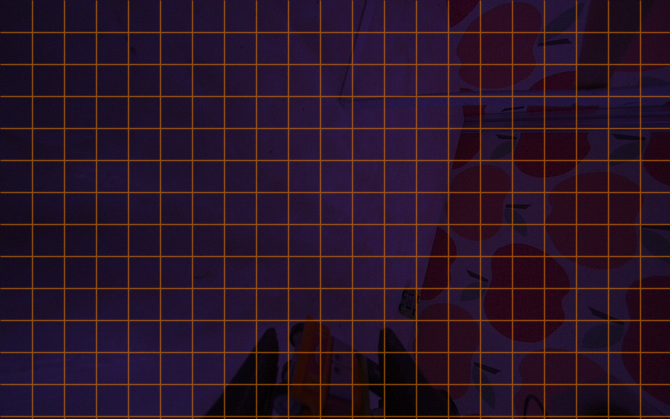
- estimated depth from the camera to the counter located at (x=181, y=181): 11.9 cm
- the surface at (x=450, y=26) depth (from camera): 43.1 cm
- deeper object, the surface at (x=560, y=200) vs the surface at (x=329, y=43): the surface at (x=560, y=200)
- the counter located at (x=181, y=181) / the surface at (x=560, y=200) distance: 68.9 cm
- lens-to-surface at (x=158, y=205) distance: 11.3 cm
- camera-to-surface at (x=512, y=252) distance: 52.5 cm
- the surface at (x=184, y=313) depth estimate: 13.0 cm
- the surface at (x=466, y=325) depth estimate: 53.3 cm
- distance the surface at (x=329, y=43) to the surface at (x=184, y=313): 20.1 cm
